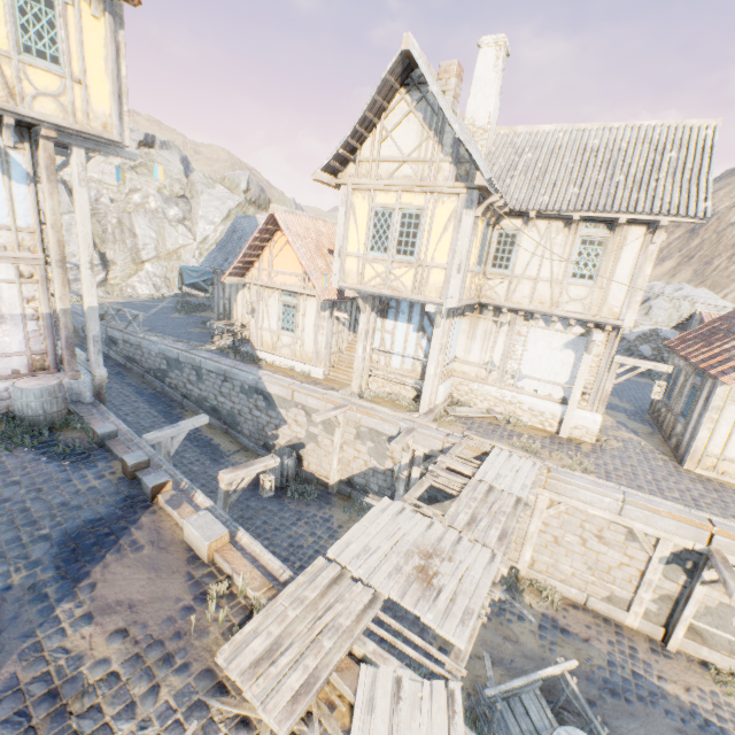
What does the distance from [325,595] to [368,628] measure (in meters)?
4.41

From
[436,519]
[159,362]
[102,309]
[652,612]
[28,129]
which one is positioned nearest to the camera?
[436,519]

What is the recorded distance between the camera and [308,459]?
13.9 meters

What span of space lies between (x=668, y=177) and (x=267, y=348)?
15016mm

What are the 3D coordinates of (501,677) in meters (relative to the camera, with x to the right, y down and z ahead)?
(2.90, 6.72, 7.98)

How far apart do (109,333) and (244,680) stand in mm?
19090

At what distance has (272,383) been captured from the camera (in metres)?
14.0

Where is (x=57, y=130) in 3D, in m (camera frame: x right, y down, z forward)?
(-7.10, -5.44, 8.43)

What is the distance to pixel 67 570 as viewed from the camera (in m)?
5.50

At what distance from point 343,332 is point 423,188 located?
7256 millimetres

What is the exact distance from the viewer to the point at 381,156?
33.8ft

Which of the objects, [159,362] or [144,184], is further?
[144,184]

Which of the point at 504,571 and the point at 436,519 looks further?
the point at 436,519

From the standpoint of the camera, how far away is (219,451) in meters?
14.6

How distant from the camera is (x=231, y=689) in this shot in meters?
4.30

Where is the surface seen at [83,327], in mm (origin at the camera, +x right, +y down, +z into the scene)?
(-15251, -2126, 19719)

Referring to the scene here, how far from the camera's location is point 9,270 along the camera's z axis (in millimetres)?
8719

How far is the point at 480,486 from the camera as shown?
8.55 m

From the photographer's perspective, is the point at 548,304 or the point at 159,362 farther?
the point at 159,362

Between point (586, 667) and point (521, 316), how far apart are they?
9627mm

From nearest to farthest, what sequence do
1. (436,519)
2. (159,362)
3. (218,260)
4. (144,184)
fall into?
(436,519)
(159,362)
(218,260)
(144,184)

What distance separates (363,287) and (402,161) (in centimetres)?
359

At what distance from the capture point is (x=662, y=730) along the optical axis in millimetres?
7375
